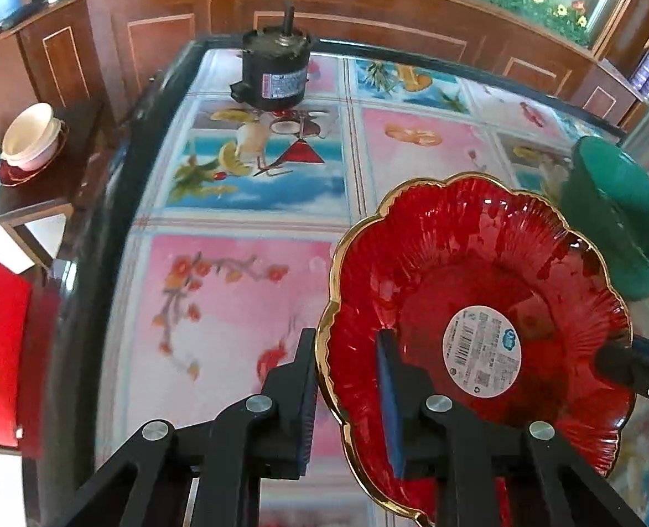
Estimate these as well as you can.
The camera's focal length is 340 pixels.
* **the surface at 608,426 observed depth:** 10.2 cm
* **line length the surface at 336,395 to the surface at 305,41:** 26.9 cm
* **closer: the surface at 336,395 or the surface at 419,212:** the surface at 336,395
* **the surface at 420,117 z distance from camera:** 29.6 cm
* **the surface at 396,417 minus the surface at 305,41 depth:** -16.7 cm
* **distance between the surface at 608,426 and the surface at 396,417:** 12.0 cm
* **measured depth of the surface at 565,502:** 4.1 cm
